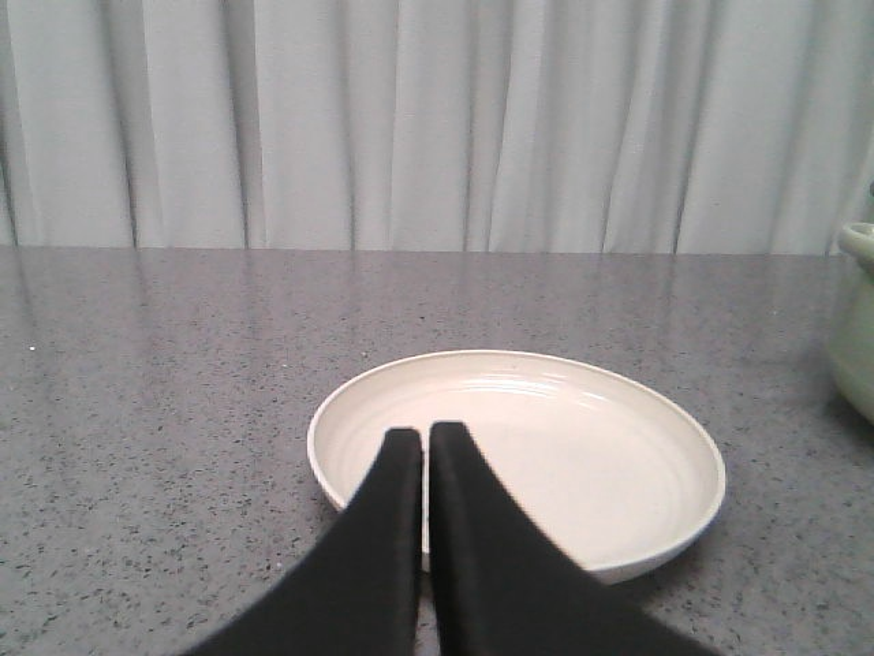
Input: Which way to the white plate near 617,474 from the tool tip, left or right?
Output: Right for the white plate near 617,474.
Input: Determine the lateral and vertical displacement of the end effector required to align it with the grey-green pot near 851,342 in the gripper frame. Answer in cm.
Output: It's 24.6cm to the right and 9.2cm down.
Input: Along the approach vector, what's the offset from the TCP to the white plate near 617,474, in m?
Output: 0.180m more.
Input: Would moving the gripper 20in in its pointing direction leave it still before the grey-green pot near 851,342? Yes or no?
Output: No
